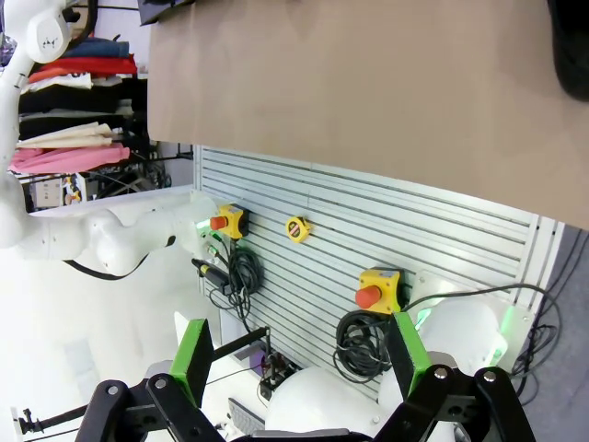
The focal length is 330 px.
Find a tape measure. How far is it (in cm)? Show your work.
Position in the image: (297, 226)
Edges: (288, 220), (306, 237)
Apparent size = √((306 − 288)² + (237 − 220)²) = 25 px
Actual size ≈ 6.2 cm
Distance = focal length × actual size / apparent size = 330 × 6.2 / 25 = 81.8 cm
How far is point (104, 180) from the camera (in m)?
3.205
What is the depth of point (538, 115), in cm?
30.2
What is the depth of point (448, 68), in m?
0.366
